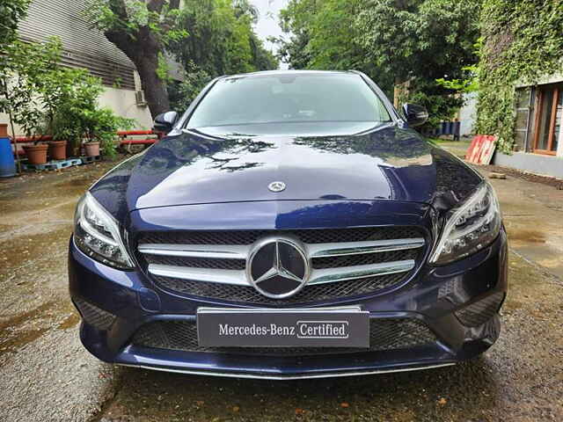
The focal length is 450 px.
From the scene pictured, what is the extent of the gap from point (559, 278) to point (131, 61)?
15.3m

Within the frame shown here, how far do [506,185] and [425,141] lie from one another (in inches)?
198

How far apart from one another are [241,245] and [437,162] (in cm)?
93

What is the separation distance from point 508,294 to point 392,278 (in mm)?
1534

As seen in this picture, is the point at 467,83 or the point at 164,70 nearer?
the point at 467,83

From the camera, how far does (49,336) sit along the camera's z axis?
2.28 m

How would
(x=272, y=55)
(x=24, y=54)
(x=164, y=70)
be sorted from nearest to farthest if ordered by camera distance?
(x=24, y=54) → (x=164, y=70) → (x=272, y=55)

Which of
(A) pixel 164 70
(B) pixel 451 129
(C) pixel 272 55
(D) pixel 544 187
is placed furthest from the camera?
(C) pixel 272 55

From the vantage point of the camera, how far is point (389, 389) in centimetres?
172

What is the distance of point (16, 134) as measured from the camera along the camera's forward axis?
998 cm

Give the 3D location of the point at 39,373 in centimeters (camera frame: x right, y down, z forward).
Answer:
(-105, 70, 195)

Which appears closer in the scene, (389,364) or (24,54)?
(389,364)

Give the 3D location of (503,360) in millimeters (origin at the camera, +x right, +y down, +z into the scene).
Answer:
(963, 647, 1948)

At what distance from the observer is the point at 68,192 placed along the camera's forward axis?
21.2ft

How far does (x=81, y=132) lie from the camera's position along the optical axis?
31.8 ft

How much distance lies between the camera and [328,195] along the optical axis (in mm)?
1547

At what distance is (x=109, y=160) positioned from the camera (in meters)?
10.7

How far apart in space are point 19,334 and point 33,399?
67 cm

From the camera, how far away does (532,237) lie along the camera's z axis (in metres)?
3.82

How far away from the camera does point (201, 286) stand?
4.95ft

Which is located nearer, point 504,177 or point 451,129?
point 504,177

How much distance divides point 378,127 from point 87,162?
9265mm

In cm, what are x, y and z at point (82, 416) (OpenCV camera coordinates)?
(-73, 76, 165)
